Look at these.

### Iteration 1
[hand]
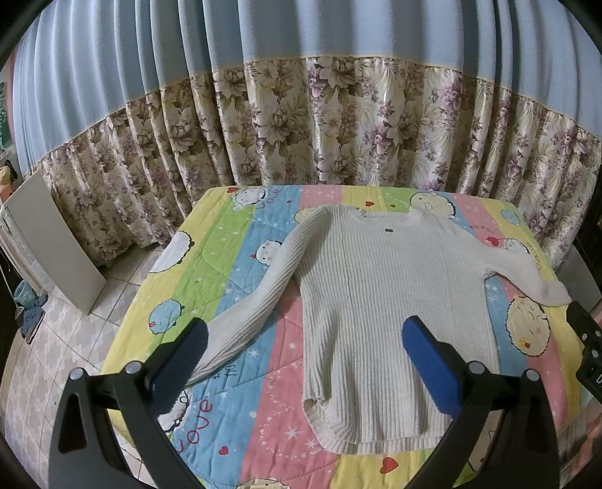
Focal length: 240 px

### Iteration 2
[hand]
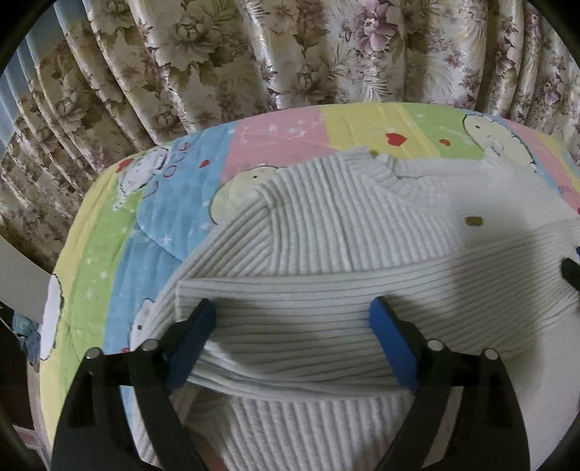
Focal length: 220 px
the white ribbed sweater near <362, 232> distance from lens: 14.2 cm
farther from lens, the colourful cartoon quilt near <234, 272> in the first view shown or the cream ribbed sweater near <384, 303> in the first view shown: the colourful cartoon quilt
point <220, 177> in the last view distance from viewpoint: 21.1 cm
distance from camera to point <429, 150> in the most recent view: 18.4 cm
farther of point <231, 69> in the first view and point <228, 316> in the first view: point <231, 69> in the first view
